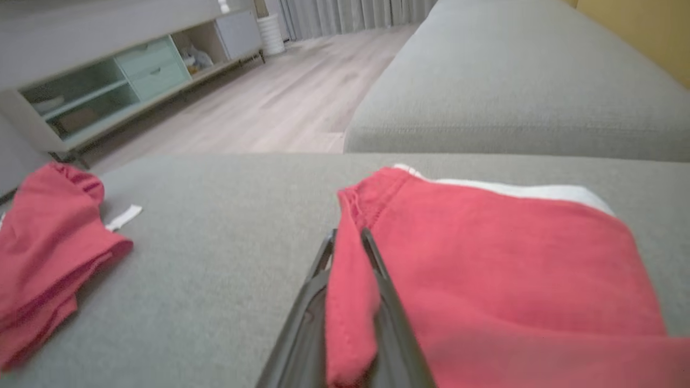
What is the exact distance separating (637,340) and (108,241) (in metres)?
0.378

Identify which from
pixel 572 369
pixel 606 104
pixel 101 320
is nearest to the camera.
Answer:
pixel 572 369

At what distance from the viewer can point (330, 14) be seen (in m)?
3.071

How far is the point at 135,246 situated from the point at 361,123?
391 millimetres

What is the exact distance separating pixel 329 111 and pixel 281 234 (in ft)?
4.346

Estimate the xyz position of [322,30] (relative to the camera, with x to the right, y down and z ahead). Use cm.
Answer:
(-28.8, -226.7, 321.2)

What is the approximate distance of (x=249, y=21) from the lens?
7.843 ft

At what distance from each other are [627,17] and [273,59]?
282.5 centimetres

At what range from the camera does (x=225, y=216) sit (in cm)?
27.0

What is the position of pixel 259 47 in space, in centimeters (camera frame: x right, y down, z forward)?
(-83.5, -163.5, 254.5)

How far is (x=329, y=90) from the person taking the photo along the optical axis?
168.4cm

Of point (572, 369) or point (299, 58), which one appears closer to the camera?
point (572, 369)

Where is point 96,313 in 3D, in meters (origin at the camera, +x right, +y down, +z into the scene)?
(-0.202, 0.080, 0.208)

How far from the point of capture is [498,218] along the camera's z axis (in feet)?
0.573

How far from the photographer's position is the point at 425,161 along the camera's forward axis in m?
0.295

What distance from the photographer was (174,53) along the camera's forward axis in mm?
1858

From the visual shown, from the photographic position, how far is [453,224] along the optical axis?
174 mm

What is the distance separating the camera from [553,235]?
0.523ft

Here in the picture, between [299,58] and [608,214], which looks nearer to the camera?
[608,214]

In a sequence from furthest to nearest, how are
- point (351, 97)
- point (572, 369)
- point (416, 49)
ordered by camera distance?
point (351, 97) > point (416, 49) > point (572, 369)

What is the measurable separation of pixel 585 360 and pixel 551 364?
1.4cm

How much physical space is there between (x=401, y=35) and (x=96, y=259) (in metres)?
2.973

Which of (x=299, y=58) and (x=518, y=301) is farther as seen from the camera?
(x=299, y=58)
